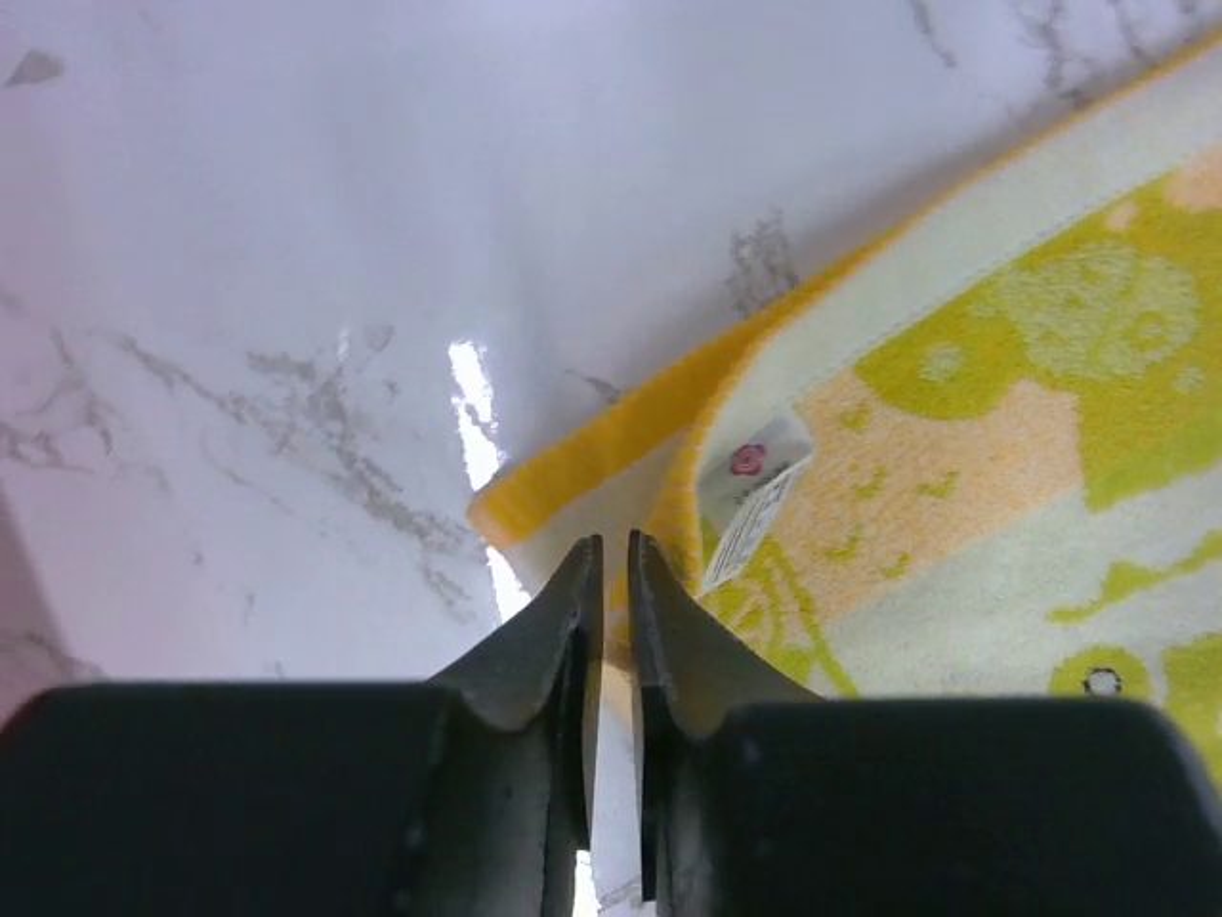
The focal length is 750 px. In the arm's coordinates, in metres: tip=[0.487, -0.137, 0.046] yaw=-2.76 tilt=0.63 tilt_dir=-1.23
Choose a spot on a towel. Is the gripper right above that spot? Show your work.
Towel: at (995, 524)
Spot straight below the gripper: (612, 513)
Error right in the picture ≈ 0.092 m
Error up in the picture ≈ -0.005 m
Picture right, in the arm's axes = (cos(yaw), sin(yaw)) = (cos(-2.76), sin(-2.76)) = (-0.928, -0.372)
Picture up, in the arm's axes = (-sin(yaw), cos(yaw)) = (0.372, -0.928)
Move = error right · picture right + error up · picture up = 0.092 · (-0.928, -0.372) + (-0.005) · (0.372, -0.928) = (-0.087, -0.030) m
Goal = tip + move = (0.487, -0.137) + (-0.087, -0.030) = (0.400, -0.167) m
Distance to move = √((-0.087)² + (-0.030)²) = 0.092 m
Lined up (within 0.02 m)? 0.092 ≥ 0.02, so no
